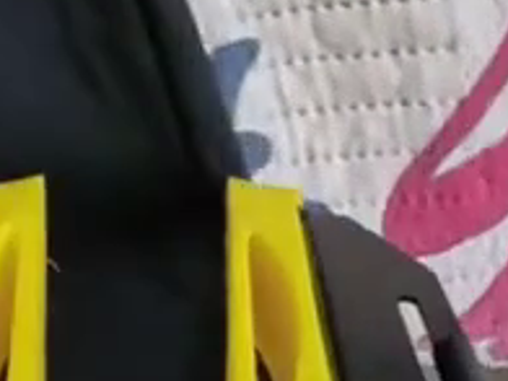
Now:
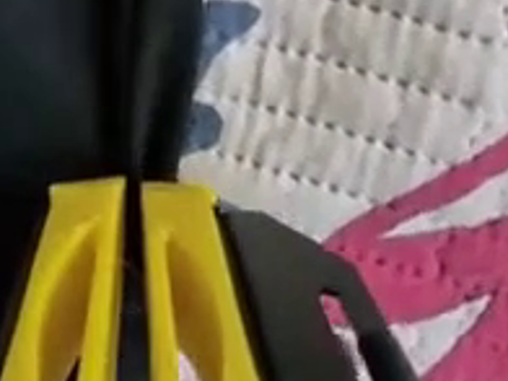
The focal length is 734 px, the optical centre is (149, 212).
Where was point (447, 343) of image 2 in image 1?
out of view
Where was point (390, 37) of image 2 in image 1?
[367, 21]
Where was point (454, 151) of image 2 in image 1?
[457, 88]
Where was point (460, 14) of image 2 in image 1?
out of view
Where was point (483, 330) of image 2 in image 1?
out of view
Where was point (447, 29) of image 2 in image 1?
out of view
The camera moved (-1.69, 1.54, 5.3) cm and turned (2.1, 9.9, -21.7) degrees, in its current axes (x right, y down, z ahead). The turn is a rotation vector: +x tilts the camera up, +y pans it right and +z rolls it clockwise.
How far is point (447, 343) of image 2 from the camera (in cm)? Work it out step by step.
Same point in image 1: out of view, so can't triangulate
Estimated depth ~ 21.0 cm
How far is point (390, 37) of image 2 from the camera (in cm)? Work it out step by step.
Same point in image 1: (367, 21)
Lens distortion: too large to triangulate
Estimated depth ~ 18.2 cm
